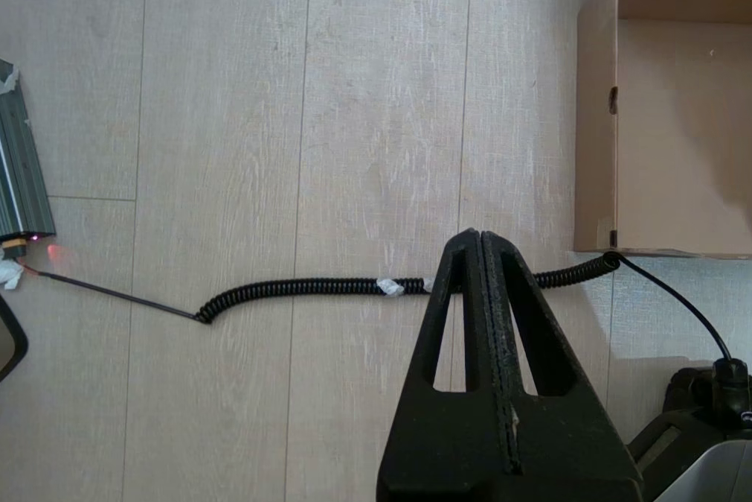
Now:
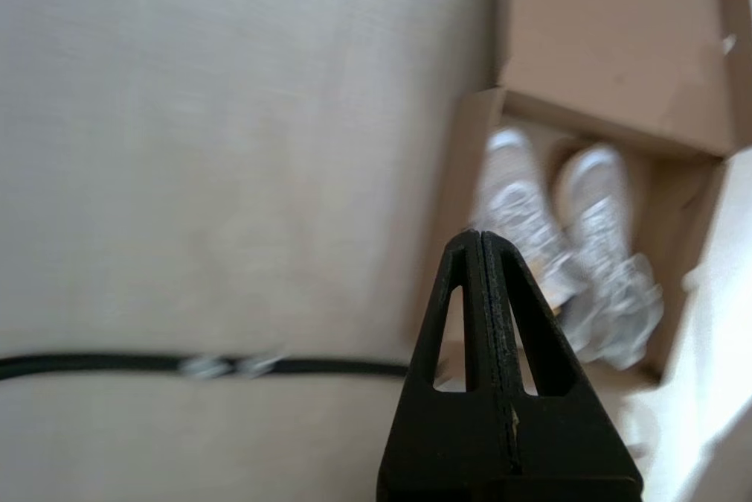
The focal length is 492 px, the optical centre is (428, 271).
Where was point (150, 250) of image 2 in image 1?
[337, 187]
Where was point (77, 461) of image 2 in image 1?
[293, 377]
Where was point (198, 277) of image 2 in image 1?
[375, 207]
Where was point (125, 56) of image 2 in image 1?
[310, 34]
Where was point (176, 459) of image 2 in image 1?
[370, 378]
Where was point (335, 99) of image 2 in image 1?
[474, 35]
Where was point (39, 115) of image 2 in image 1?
[257, 90]
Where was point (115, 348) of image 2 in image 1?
[316, 275]
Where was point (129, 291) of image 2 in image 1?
[323, 224]
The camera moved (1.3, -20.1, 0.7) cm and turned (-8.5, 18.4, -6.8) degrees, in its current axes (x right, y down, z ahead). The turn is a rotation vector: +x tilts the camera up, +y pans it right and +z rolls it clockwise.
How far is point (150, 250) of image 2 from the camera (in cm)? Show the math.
In image 1: (337, 187)
Lens distortion: small
Corrected for the turn = (337, 187) rotated by (8.5, -18.4, 6.8) degrees = (167, 71)
Shift in y = 71 - 250 = -179 px
Pixels from centre = 71 - 271 = -200 px
Depth = (focal length × move down - pixels from centre × move ahead) / shift = (492 × (-20.1) - (-200) × 0.7) / (-179) = (-9889.2 - (-140)) / (-179) = -9749.2 / (-179) = 54.5 cm
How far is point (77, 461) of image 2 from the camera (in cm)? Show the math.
In image 1: (293, 377)
Lens distortion: small
Corrected for the turn = (293, 377) rotated by (8.5, -18.4, 6.8) degrees = (95, 284)
Shift in y = 284 - 461 = -177 px
Pixels from centre = 284 - 271 = 13 px
Depth = (focal length × move down - pixels from centre × move ahead) / shift = (492 × (-20.1) - 13 × 0.7) / (-177) = (-9889.2 - 9.1) / (-177) = -9898.3 / (-177) = 55.9 cm
